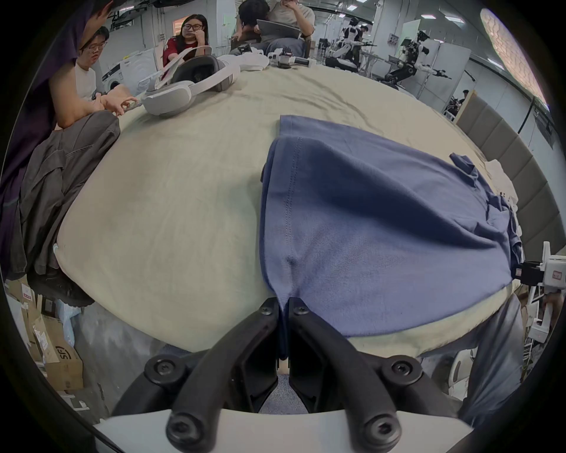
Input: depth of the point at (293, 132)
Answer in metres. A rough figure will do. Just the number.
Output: 0.20
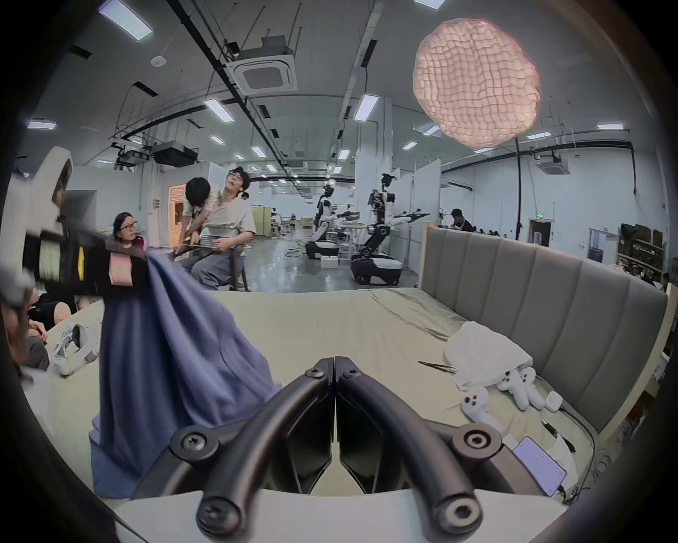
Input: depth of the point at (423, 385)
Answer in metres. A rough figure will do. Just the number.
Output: 0.41
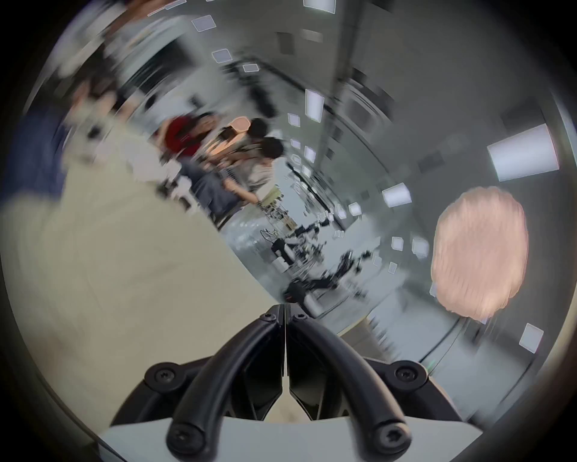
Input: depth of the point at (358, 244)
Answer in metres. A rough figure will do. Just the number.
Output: 5.83
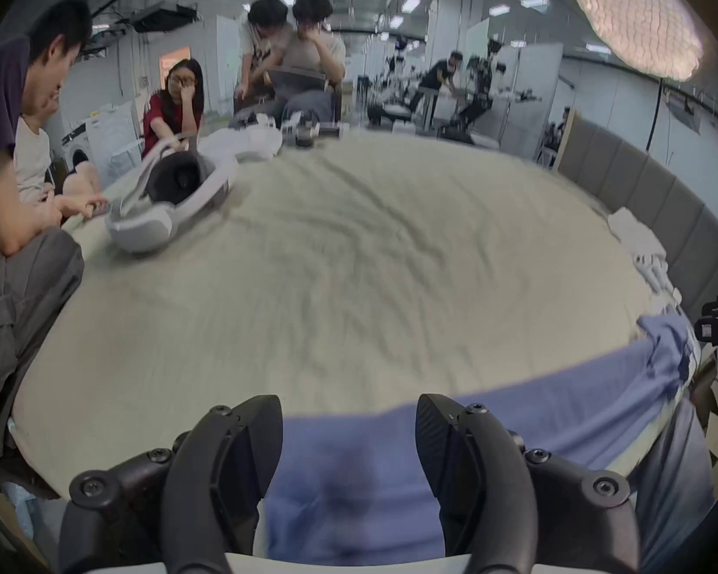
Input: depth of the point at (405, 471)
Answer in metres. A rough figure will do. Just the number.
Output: 0.14
